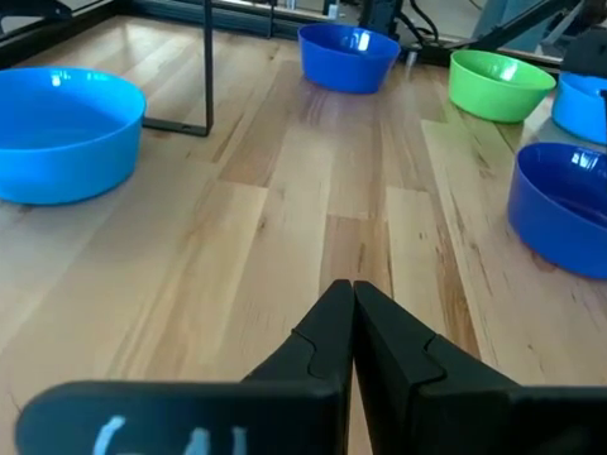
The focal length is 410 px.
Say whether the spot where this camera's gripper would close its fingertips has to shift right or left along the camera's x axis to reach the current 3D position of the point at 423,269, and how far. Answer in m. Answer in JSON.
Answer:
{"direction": "right", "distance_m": 0.060}

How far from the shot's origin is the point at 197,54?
49.6 cm

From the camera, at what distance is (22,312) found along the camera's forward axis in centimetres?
19.4

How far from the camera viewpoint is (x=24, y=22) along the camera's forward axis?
455mm

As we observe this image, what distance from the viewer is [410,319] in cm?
8.0

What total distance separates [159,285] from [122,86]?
16.3 centimetres

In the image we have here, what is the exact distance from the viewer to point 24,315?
7.62 inches

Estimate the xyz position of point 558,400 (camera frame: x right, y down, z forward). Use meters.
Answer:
(0.022, 0.015, 0.034)

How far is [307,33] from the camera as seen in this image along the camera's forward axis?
0.492 meters

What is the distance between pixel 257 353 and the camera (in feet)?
0.630

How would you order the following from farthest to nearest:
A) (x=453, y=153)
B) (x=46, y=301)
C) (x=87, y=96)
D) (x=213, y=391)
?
(x=453, y=153) > (x=87, y=96) > (x=46, y=301) > (x=213, y=391)

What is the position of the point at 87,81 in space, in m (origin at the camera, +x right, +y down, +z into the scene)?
(-0.158, -0.107, 0.306)

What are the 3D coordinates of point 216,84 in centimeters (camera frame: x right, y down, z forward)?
(-9.1, -15.2, 43.7)

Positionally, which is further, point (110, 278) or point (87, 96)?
point (87, 96)

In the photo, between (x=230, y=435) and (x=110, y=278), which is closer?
(x=230, y=435)

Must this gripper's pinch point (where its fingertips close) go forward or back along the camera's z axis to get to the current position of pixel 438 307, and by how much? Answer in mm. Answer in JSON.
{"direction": "forward", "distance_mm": 120}

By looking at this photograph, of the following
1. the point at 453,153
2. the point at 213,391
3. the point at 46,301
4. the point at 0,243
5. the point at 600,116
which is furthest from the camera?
the point at 600,116

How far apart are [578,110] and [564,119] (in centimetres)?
2.1

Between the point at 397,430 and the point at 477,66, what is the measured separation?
0.541 m

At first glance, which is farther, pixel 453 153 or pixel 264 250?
pixel 453 153

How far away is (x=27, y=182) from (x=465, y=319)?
0.260 metres

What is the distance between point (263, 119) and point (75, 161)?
7.37 inches

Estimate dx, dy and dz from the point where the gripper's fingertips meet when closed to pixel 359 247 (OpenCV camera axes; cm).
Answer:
(2.2, -0.7, 15.4)

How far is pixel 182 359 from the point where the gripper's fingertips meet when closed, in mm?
110

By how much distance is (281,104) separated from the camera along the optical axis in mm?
418

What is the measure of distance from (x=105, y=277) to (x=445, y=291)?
0.190 metres

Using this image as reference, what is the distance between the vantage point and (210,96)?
33.3 centimetres
